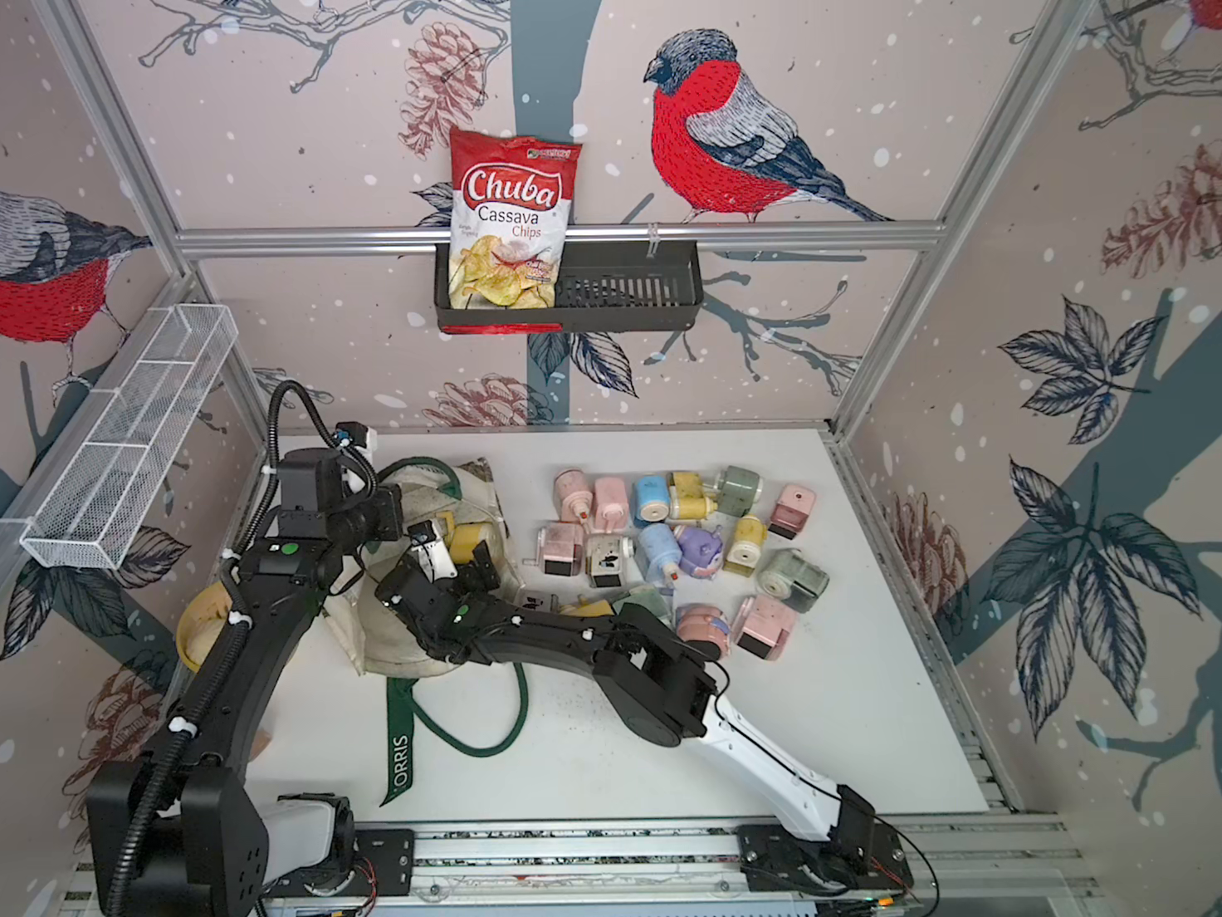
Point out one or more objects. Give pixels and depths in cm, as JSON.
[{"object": "pink square pencil sharpener", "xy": [791, 508], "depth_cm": 103.4}, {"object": "pink boxy pencil sharpener", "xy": [766, 626], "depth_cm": 89.8}]
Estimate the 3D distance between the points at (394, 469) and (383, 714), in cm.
35.5
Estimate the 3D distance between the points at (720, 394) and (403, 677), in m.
0.813
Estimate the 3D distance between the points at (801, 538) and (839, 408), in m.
0.353
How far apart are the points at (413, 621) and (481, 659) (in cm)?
10.6
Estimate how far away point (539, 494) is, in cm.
113.9
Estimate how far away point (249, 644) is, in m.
0.492
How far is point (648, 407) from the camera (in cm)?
124.5
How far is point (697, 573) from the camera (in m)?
0.981
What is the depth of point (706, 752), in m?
0.617
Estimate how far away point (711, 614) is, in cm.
90.0
